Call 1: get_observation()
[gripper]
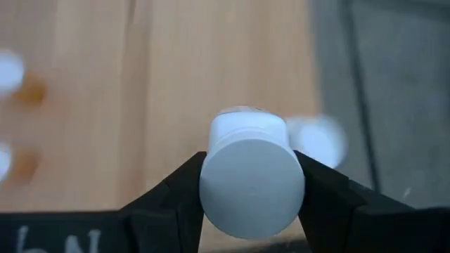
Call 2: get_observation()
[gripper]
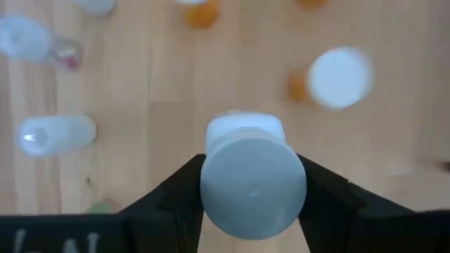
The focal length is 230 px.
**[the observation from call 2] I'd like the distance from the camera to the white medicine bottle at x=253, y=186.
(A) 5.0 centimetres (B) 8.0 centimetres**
(B)

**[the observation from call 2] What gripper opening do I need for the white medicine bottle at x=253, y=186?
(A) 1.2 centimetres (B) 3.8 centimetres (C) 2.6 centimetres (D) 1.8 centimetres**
(B)

